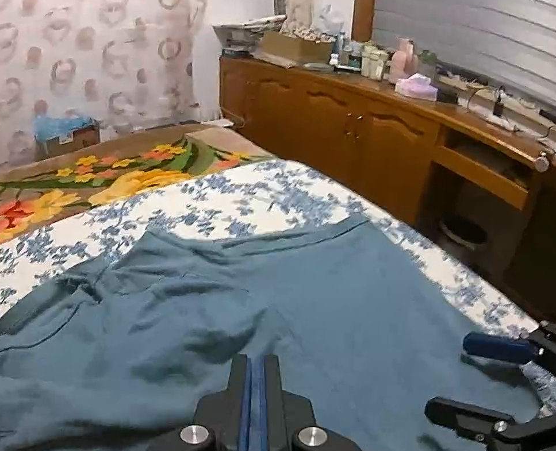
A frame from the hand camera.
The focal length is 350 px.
camera to the point at (295, 10) distance pls
(a) 1.1 m
(b) 1.8 m
b
What's the depth of the point at (190, 49) in this frame?
(a) 10.5 m
(b) 1.9 m
(c) 3.3 m
(d) 5.9 m
b
Estimate depth: the point at (175, 119).
(a) 2.9 m
(b) 2.0 m
b
From where this photo was taken, how far away is the point at (93, 155)?
(a) 4.9 m
(b) 0.6 m
(c) 1.2 m
(d) 2.4 m
c
Could you estimate how far the point at (151, 408) is from the camera? (in m) A rough figure will do.
0.2 m
Find the depth of the point at (173, 70).
(a) 7.4 m
(b) 1.9 m
(c) 3.7 m
(d) 1.0 m
b
Determine the distance from the point at (295, 10) to the point at (151, 408).
(a) 0.6 m
(b) 0.9 m
(c) 2.2 m
(d) 1.4 m
c
